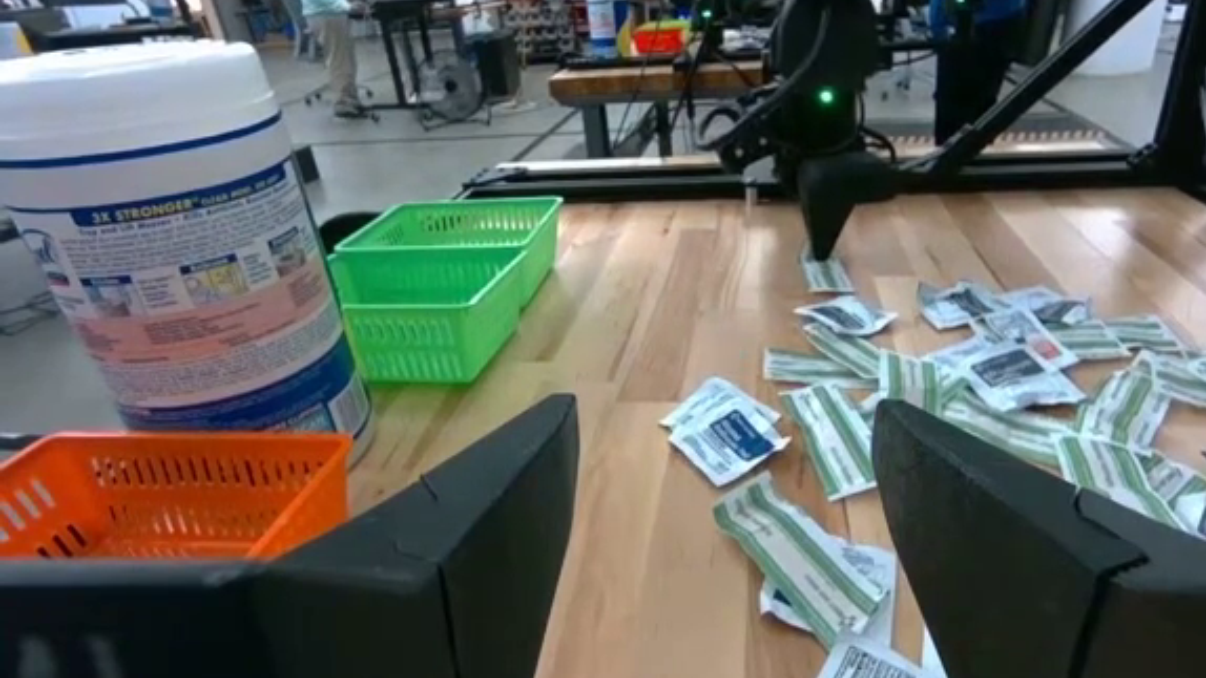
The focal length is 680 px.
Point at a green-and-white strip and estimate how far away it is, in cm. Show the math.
Location: (778, 534)
Opposite edges: (731, 494), (863, 626)
Span in pixels = √((863 - 731)² + (626 - 494)²) = 187 px
True span ≈ 8.5 cm
Distance = focal length · true span / span in pixels = 680 · 8.5 / 187 = 30.9 cm
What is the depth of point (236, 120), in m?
0.28
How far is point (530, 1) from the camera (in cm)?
432.8
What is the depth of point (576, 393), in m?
0.42
